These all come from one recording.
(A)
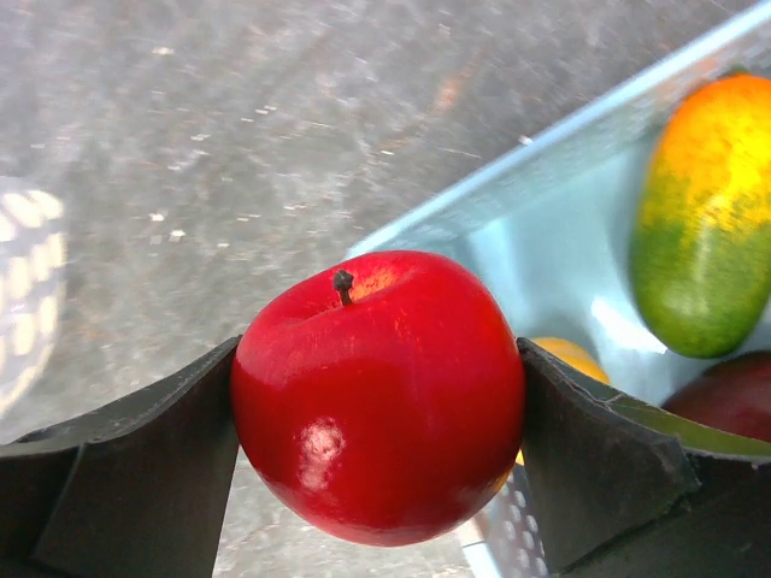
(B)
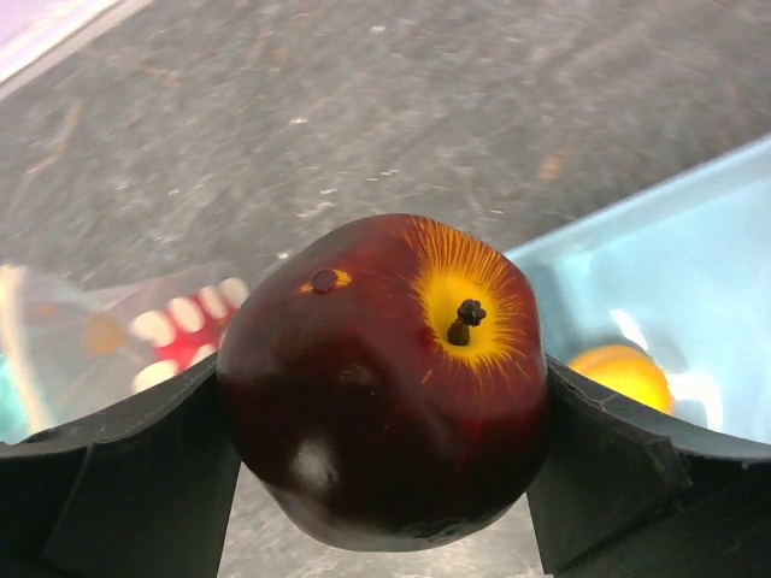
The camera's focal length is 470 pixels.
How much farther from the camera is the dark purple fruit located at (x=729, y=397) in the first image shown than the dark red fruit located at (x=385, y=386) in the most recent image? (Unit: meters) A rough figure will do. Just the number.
0.11
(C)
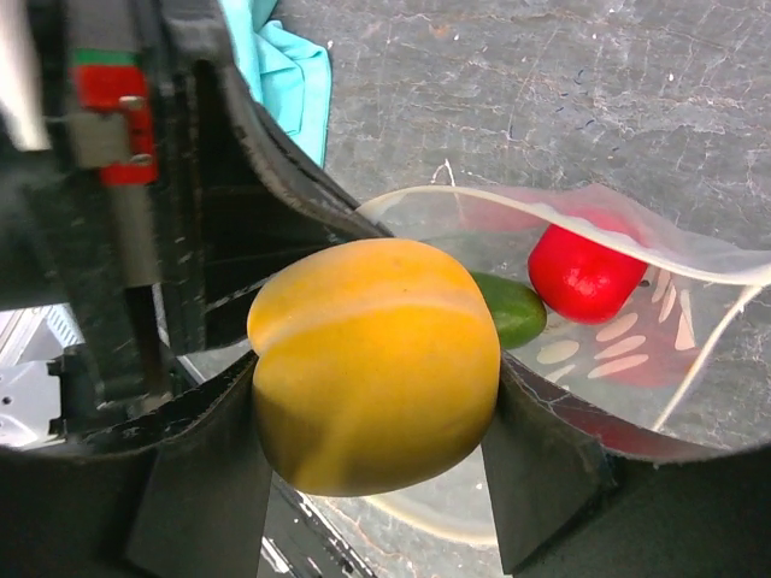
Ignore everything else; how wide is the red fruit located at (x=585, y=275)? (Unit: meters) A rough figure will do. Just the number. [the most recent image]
0.07
